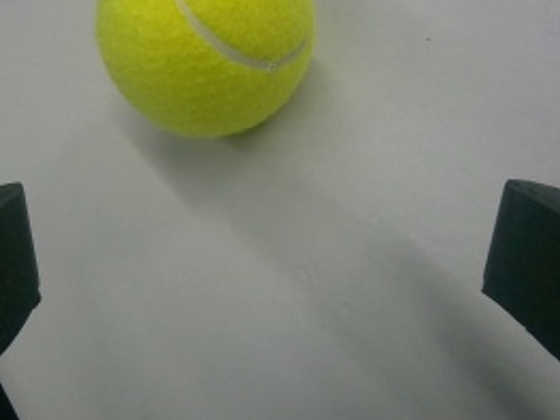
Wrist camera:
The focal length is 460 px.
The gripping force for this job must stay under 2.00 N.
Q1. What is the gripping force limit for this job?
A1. 2.00 N

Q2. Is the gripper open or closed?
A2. Open

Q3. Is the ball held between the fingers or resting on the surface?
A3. Resting on the surface

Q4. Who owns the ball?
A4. Can't tell from the photo

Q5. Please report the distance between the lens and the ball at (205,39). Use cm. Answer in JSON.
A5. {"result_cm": 11.4}

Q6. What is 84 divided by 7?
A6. 84 divided by 7 is 12.

